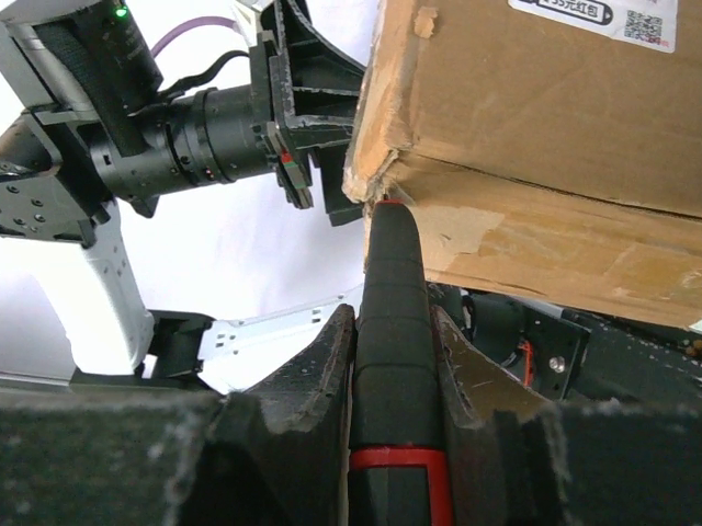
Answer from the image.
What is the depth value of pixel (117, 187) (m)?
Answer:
0.310 metres
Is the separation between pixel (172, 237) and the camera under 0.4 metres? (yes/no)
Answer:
No
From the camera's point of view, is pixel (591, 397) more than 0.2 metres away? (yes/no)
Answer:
Yes
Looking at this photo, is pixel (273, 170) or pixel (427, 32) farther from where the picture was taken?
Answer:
Pixel (273, 170)
